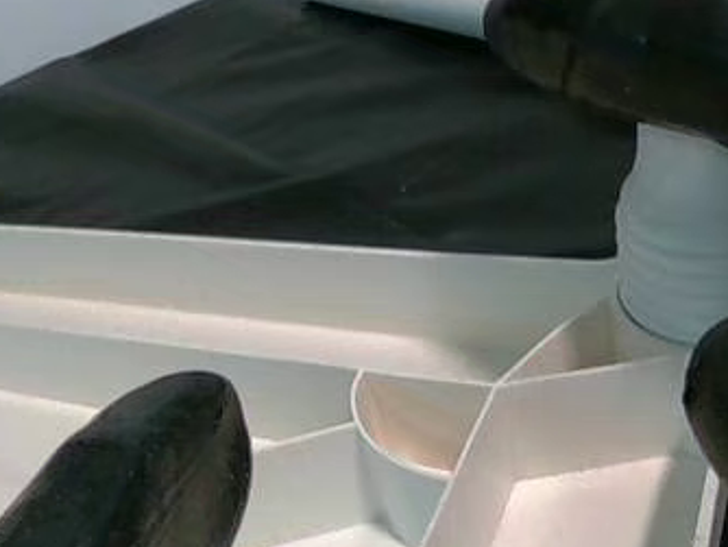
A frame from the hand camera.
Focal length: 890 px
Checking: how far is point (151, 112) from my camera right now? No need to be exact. 0.52 meters.
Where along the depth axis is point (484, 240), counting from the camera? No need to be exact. 0.33 meters.
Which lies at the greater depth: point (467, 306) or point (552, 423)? Point (467, 306).
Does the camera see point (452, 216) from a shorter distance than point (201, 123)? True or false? True.
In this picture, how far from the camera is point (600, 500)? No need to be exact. 0.21 meters.
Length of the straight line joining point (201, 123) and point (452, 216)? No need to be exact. 0.20 meters.
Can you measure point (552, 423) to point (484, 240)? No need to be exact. 0.12 meters.
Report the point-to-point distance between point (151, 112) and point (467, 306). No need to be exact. 0.31 meters.
